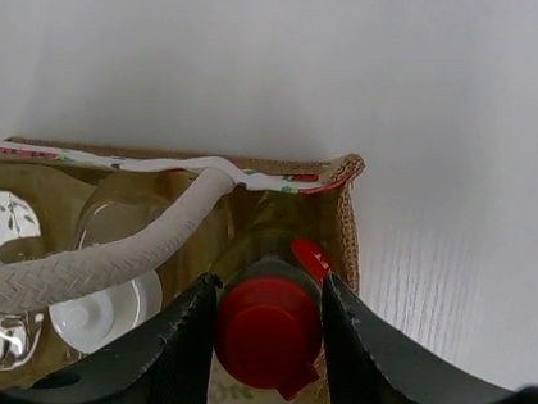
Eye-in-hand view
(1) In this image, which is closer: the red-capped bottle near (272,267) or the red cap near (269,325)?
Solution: red cap
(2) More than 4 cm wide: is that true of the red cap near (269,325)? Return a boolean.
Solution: False
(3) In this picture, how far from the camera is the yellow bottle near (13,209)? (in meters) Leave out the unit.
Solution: 0.181
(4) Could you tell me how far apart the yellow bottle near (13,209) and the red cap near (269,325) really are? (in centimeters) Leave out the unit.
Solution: 11.5
